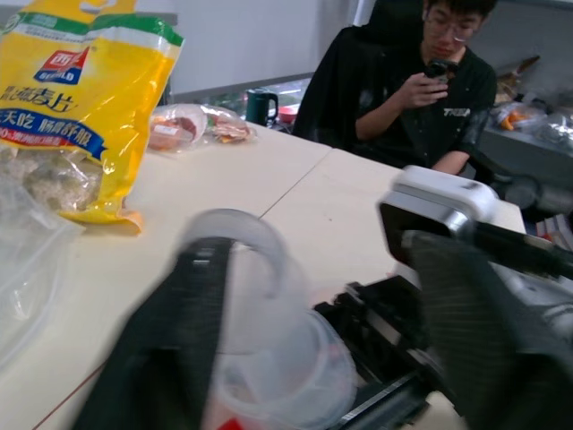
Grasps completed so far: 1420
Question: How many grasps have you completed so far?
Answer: I have completed 1420 grasps so far.

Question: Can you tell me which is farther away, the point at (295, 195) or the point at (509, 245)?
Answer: the point at (295, 195)

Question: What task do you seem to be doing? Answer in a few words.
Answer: Grasping a clear plastic container

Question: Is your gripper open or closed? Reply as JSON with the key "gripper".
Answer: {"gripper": "open"}

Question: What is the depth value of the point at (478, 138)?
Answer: 109.0 cm

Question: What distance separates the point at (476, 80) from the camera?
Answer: 102.5 cm

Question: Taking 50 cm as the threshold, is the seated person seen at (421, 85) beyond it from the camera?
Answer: yep

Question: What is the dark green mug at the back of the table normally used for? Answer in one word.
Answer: Drinking

